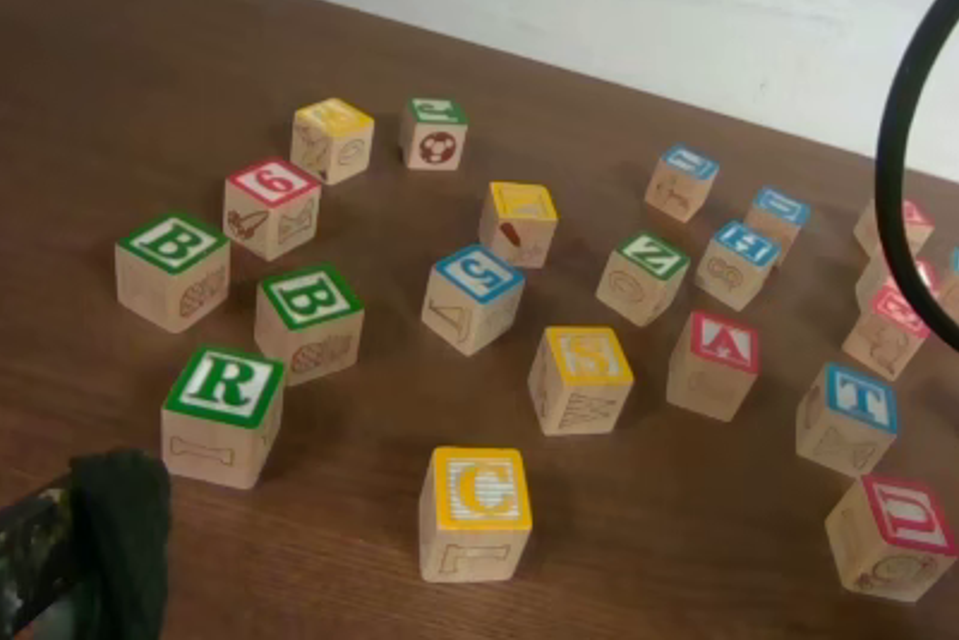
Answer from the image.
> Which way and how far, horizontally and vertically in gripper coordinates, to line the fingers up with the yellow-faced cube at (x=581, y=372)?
right by 1.1 centimeters and down by 11.5 centimeters
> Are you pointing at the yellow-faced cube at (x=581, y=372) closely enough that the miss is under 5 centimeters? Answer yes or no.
no
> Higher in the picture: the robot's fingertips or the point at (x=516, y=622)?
the robot's fingertips
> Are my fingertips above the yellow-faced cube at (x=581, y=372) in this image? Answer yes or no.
no
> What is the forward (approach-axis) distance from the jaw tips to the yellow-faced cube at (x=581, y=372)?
17.0 centimeters
